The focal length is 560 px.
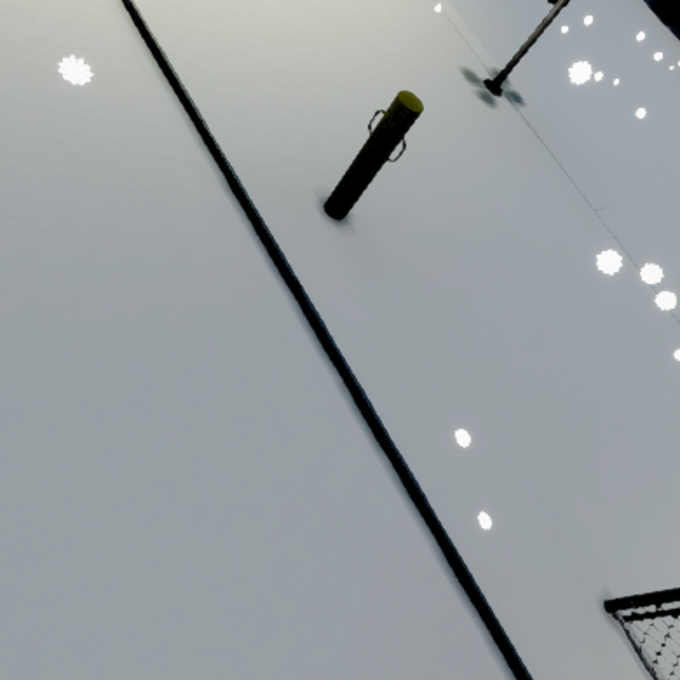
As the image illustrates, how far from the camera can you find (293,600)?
123 inches

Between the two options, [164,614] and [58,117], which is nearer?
[164,614]

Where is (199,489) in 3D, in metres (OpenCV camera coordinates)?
(-0.81, 0.86, 3.20)

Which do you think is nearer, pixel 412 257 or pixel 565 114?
pixel 412 257

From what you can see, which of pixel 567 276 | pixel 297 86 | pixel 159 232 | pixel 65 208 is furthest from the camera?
pixel 567 276

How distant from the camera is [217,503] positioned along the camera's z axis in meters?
3.21

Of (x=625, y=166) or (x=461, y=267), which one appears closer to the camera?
(x=461, y=267)

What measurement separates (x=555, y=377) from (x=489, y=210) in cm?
201

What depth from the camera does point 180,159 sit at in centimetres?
444

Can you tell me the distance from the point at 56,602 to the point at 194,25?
15.9 feet

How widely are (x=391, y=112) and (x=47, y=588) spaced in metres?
3.54

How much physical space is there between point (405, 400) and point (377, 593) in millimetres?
1342

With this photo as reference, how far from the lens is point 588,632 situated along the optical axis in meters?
3.84

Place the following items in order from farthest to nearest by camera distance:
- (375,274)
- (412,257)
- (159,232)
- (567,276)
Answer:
(567,276) > (412,257) > (375,274) > (159,232)

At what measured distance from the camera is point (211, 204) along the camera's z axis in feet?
14.3

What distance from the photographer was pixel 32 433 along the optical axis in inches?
115

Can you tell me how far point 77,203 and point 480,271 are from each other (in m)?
3.53

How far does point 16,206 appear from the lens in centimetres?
354

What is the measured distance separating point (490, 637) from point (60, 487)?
281 centimetres

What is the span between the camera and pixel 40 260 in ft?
11.3

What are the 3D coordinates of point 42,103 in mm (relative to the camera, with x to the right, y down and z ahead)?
(-2137, -1691, 4066)

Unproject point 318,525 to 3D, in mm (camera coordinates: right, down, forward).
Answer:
(-137, 1159, 3442)

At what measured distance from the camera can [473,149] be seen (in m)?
6.60
